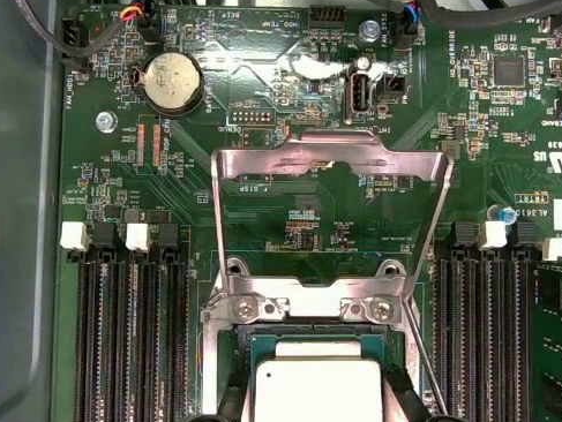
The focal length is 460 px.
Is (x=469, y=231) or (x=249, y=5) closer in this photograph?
(x=469, y=231)

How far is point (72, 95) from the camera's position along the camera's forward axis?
0.162 metres

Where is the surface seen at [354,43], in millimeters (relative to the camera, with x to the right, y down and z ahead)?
(27, -62, 165)

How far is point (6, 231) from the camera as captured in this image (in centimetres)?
13.6

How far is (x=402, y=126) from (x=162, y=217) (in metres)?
0.092

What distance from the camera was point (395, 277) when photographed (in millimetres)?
160

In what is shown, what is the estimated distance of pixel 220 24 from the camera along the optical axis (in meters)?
0.164

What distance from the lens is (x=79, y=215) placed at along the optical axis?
162 millimetres

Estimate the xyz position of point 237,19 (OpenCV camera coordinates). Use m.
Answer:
(-0.016, -0.070, 0.164)

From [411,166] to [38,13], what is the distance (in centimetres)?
13.7

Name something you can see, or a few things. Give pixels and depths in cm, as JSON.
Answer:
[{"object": "thin square silver cpu cover", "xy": [330, 155], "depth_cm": 16.1}, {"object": "round silver coin battery", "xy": [170, 83], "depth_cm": 15.8}]

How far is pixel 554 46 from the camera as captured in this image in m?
0.166

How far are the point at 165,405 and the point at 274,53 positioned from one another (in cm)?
13.0

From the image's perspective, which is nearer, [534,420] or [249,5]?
[534,420]

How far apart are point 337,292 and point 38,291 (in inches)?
3.96

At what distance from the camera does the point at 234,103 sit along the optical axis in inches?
6.44

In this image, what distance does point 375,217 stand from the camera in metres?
0.164
